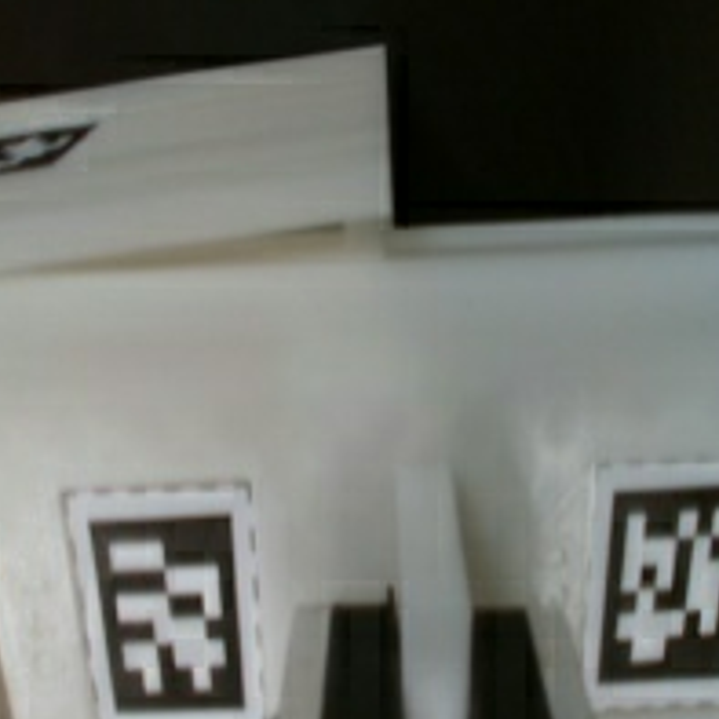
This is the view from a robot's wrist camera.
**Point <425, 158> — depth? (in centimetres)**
12.9 cm.

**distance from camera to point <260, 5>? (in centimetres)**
12.3 cm.

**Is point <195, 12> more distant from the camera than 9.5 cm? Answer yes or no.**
Yes.

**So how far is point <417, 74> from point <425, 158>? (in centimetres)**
1.1 cm.

